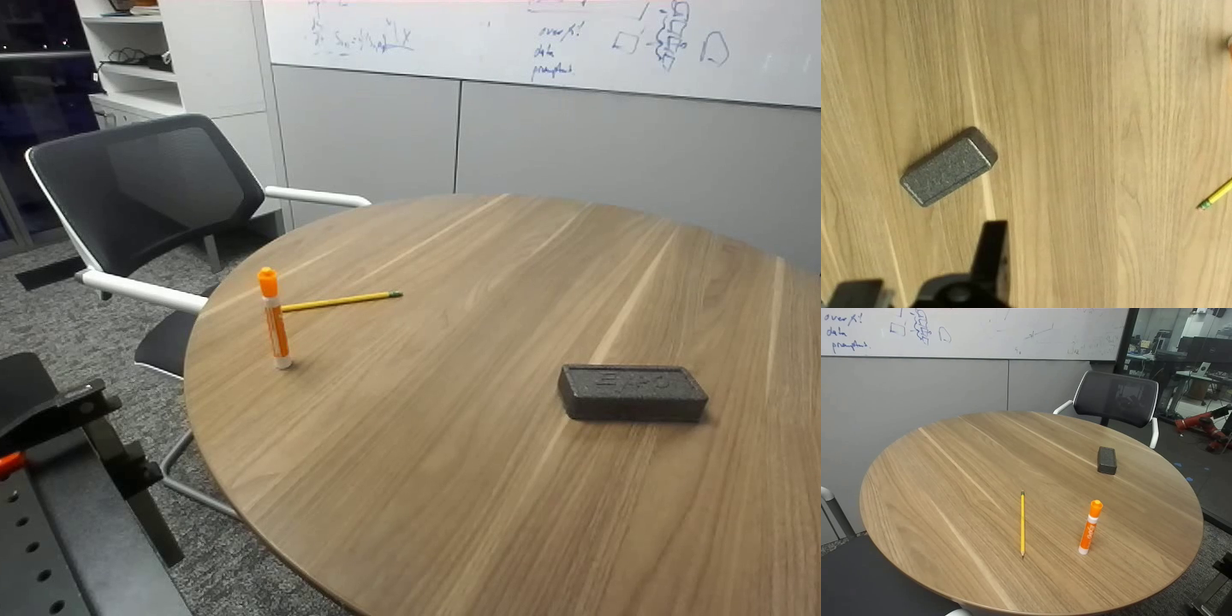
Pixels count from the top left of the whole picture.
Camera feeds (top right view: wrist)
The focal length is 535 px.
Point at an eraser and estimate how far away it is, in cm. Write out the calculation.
Location: (949, 167)
Edge pixels: (935, 148), (961, 186)
Size in pixels = √((961 − 935)² + (186 − 148)²) = 46 px
True size ≈ 5.7 cm
Distance from the camera = focal length × true size ÷ size in pixels = 535 × 5.7 ÷ 46 = 66.3 cm
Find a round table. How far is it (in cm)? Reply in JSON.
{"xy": [1068, 105], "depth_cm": 61.1}
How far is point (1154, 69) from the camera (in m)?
0.568
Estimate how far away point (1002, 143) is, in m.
0.656
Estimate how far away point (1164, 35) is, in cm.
54.7
